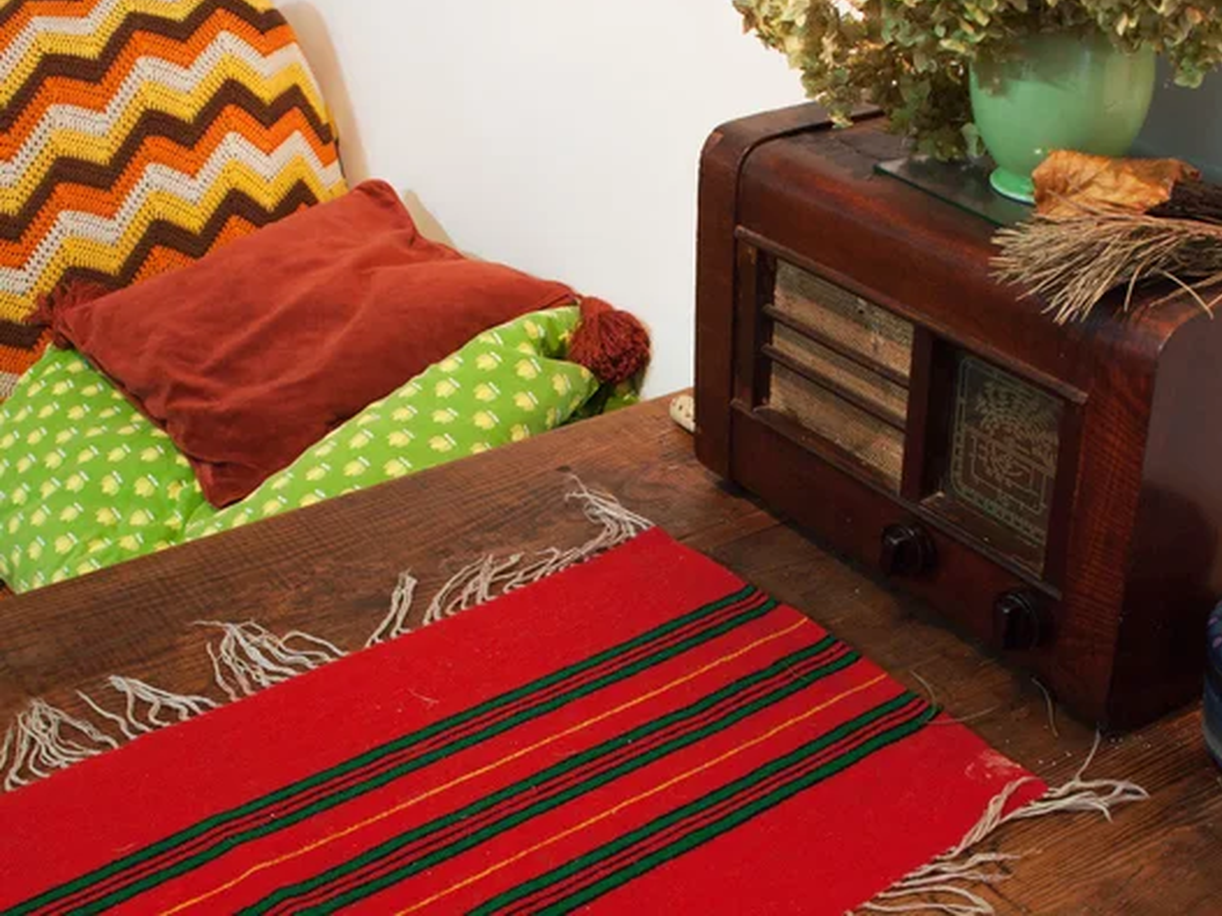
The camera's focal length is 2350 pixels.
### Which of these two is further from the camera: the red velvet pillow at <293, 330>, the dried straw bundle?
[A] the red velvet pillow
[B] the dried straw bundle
[A] the red velvet pillow

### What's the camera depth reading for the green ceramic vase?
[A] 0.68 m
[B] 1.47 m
[B] 1.47 m

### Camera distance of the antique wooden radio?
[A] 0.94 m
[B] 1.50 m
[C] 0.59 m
[B] 1.50 m

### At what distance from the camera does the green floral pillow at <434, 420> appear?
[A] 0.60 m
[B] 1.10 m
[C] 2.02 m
[C] 2.02 m

